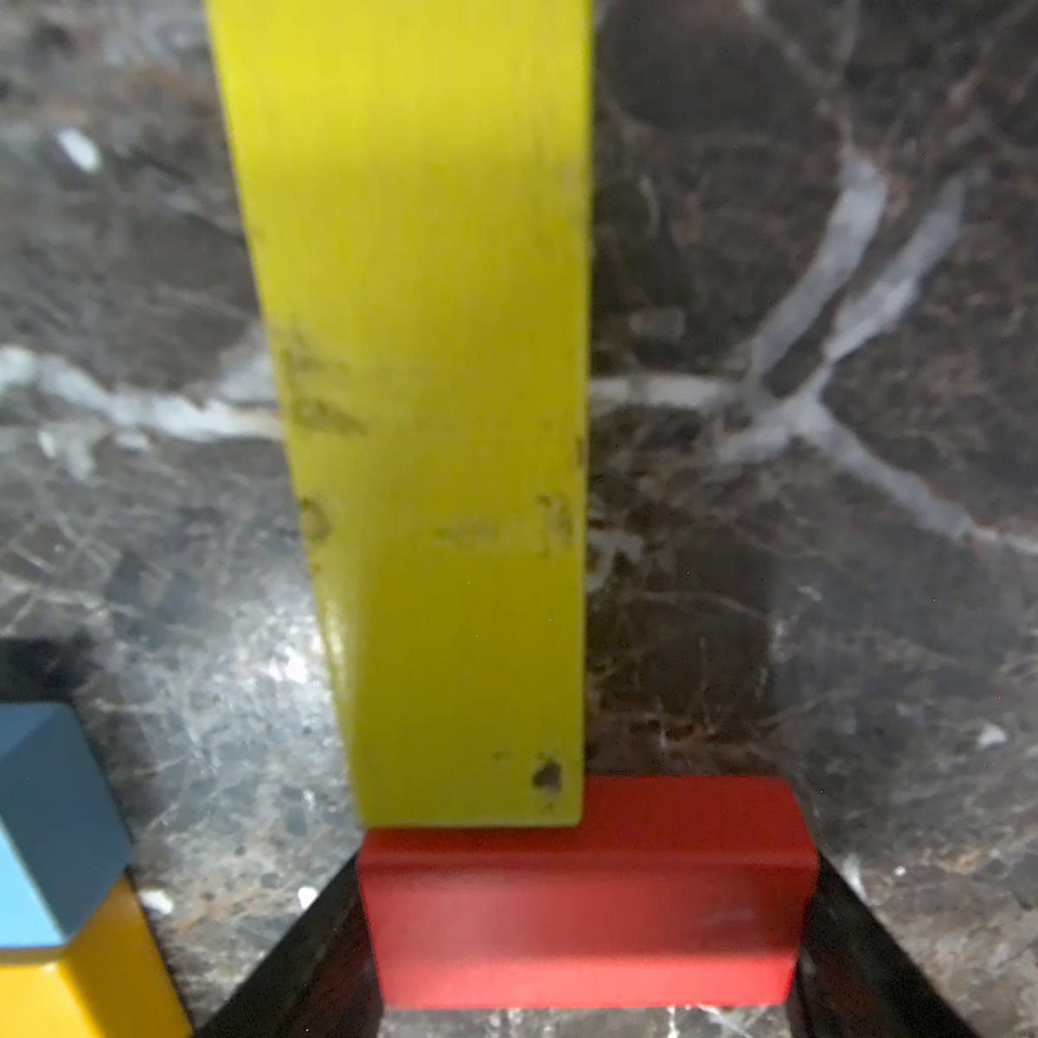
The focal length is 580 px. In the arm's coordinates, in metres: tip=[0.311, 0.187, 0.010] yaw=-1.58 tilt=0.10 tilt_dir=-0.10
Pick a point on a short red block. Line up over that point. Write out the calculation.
Short red block: pixel (586, 900)
Going straight down, the gripper lands at: (584, 862)
Error right in the image ~ 0.000 m
Error up in the image ~ 0.011 m, ignoring height (the point only appears below the landing spot because of the viewpoint)
Image right, in the arm's axes = (cos(yaw), sin(yaw)) = (cos(-1.58), sin(-1.58)) = (-0.009, -1.000)
Image up, in the arm's axes = (-sin(yaw), cos(yaw)) = (1.000, -0.009)
Move = error right * image right + error up * image up = 0.000 * (-0.009, -1.000) + 0.011 * (1.000, -0.009) = (0.011, 0.000) m
New position = tip + move = (0.311, 0.187) + (0.011, 0.000) = (0.322, 0.187) m
Distance to move = sqrt(0.011**2 + 0.000**2) = 0.011 m
Already lined up (within 0.02 m)? 0.011 < 0.02, so yes
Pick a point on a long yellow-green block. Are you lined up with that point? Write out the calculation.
Long yellow-green block: pixel (431, 404)
Going straight down, the gripper lands at: (584, 862)
Error right in the image ~ -0.015 m
Error up in the image ~ 0.072 m
Image right, in the arm's axes = (cos(yaw), sin(yaw)) = (cos(-1.58), sin(-1.58)) = (-0.009, -1.000)
Image up, in the arm's axes = (-sin(yaw), cos(yaw)) = (1.000, -0.009)
Move = error right * image right + error up * image up = -0.015 * (-0.009, -1.000) + 0.072 * (1.000, -0.009) = (0.072, 0.014) m
New position = tip + move = (0.311, 0.187) + (0.072, 0.014) = (0.383, 0.201) m
Distance to move = sqrt(0.072**2 + 0.014**2) = 0.073 m
Lined up (within 0.02 m)? 0.073 >= 0.02, so no
